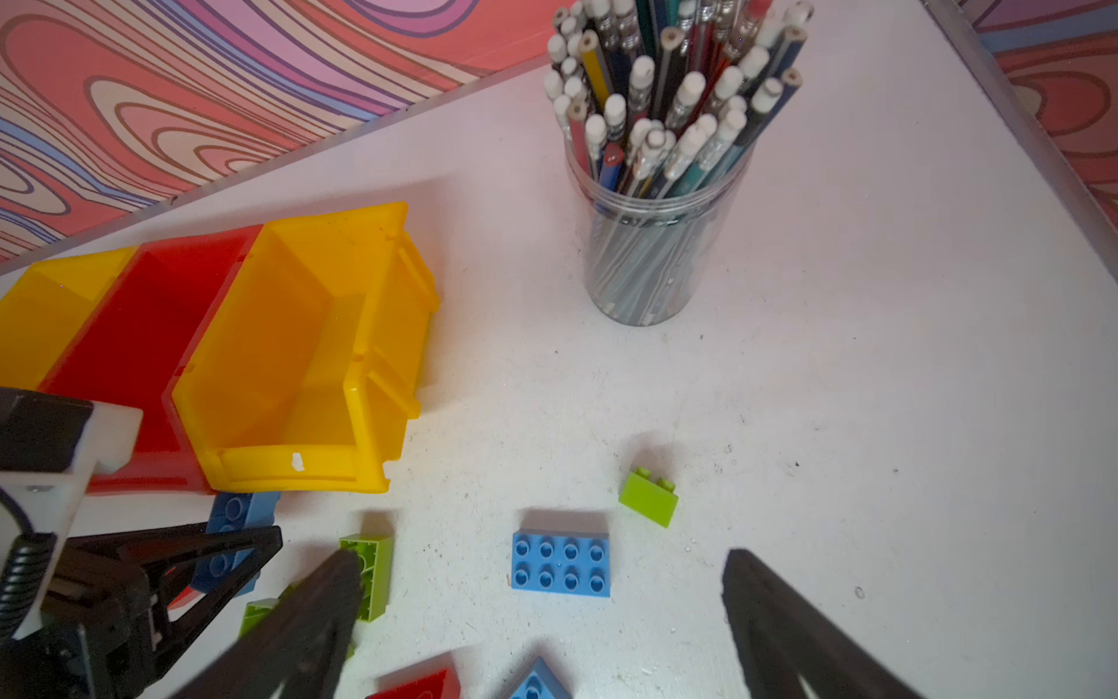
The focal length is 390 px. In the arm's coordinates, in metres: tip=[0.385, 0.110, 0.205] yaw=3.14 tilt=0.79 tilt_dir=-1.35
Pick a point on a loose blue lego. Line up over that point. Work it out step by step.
Loose blue lego: at (559, 562)
Where the gripper would land: (594, 510)
Gap right in the picture: about -0.022 m
Gap up in the picture: about -0.029 m
Picture right, in the arm's axes = (cos(yaw), sin(yaw)) = (cos(3.14), sin(3.14)) = (-1.000, 0.002)
Picture up, in the arm's axes = (-sin(yaw), cos(yaw)) = (-0.002, -1.000)
Move = gap right * picture right + gap up * picture up = -0.022 * (-1.000, 0.002) + (-0.029) * (-0.002, -1.000) = (0.022, 0.029) m
Goal = tip + move = (0.385, 0.110) + (0.022, 0.029) = (0.407, 0.139) m
Distance to move = sqrt(0.022^2 + 0.029^2) = 0.036 m
Lined up to begin with (within 0.02 m)? 0.036 >= 0.02, so no
